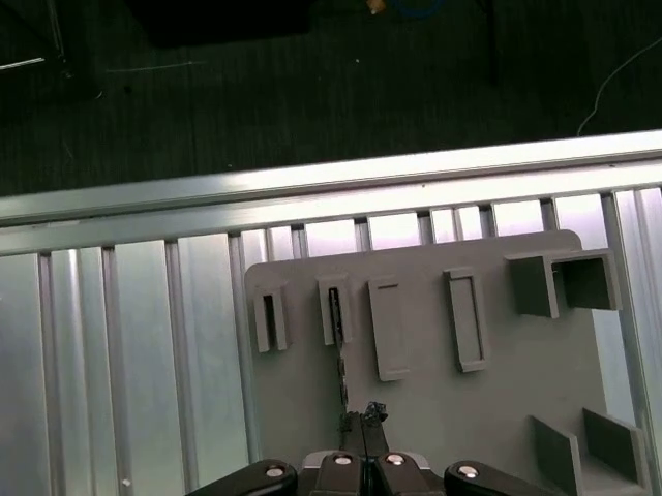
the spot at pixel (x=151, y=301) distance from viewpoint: 250 mm.
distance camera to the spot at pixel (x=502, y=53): 1107 mm.
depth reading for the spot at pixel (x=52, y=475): 243 mm.
